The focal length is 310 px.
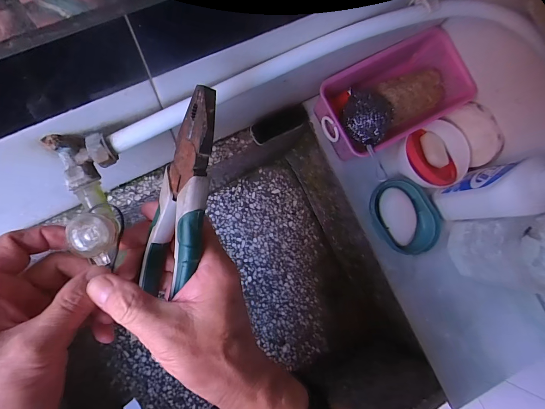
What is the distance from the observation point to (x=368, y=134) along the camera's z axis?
405 mm

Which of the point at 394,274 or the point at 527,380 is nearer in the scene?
the point at 394,274

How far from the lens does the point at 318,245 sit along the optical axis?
2.220 feet

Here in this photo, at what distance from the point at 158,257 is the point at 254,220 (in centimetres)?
42.9

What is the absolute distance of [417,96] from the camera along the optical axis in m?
0.435

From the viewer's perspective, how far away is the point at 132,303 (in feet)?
0.611

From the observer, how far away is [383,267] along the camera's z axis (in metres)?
0.467

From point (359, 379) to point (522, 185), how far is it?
410 mm

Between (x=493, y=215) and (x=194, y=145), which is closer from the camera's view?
(x=194, y=145)

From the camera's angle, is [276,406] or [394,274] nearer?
[276,406]

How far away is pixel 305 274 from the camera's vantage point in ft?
2.182

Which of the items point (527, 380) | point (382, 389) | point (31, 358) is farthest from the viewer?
point (527, 380)

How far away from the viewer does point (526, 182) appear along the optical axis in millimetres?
367

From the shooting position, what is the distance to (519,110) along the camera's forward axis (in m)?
0.392

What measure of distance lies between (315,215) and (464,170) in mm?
296

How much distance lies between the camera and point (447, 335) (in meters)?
0.481

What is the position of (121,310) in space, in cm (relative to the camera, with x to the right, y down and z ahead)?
(-9.4, 6.5, 18.5)

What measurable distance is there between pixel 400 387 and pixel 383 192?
31.0cm

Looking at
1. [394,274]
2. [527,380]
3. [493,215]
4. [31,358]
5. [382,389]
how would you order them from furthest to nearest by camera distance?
[527,380], [382,389], [394,274], [493,215], [31,358]

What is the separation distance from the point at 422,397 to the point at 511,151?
0.365m

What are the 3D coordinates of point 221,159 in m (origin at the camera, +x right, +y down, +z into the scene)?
(-0.075, -0.066, 0.447)

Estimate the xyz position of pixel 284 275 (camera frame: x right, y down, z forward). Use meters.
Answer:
(0.023, 0.151, 0.657)

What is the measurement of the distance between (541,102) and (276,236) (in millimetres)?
454
